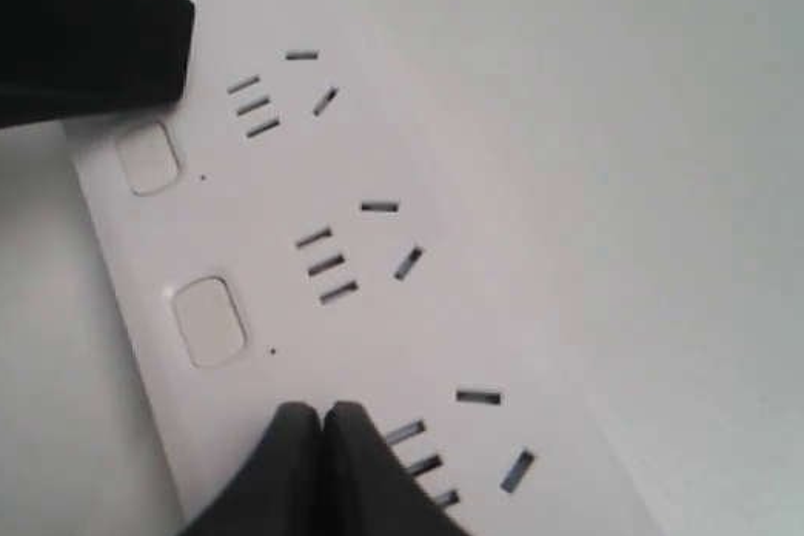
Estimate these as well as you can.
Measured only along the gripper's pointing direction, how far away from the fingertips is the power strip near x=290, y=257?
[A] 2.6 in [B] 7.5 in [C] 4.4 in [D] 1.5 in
[D]
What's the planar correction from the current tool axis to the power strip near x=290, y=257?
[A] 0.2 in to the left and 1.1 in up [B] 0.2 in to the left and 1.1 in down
[A]
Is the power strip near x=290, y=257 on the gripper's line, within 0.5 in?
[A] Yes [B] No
[B]
